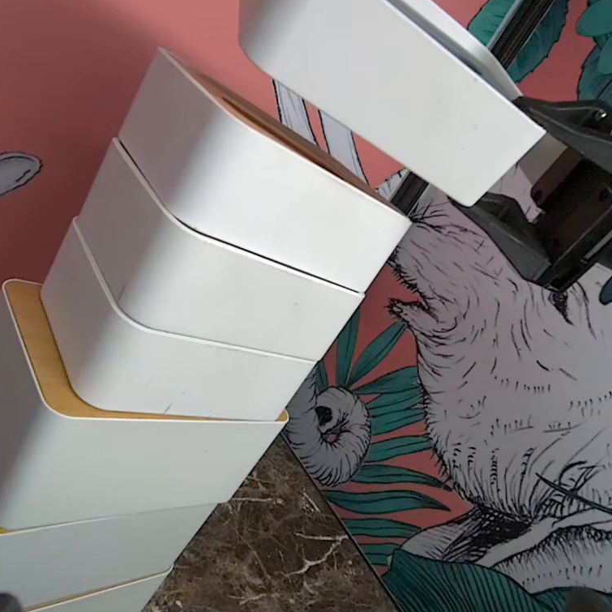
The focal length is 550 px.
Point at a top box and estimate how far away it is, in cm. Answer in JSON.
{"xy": [237, 177], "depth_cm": 28.9}
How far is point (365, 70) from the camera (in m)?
0.280
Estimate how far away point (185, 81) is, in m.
0.304
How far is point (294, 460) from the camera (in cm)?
97.6
